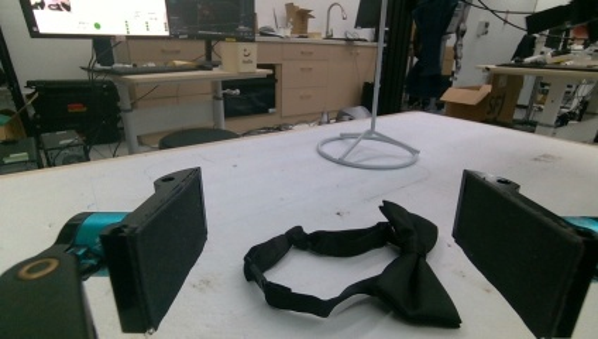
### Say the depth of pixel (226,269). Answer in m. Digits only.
0.20

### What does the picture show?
A robot gripper's two black jaws are open on either side of a black fabric item lying on a white table, in a cluttered workspace.

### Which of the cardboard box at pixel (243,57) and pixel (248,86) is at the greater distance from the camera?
pixel (248,86)

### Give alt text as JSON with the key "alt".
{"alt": "A black bow tie on a white table between two black gripper jaws, with a metal stand, monitors and cabinets behind"}

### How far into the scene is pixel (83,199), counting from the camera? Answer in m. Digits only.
0.28

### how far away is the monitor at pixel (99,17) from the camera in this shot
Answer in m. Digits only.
1.36

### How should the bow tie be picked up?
Gently, by its strap or knot

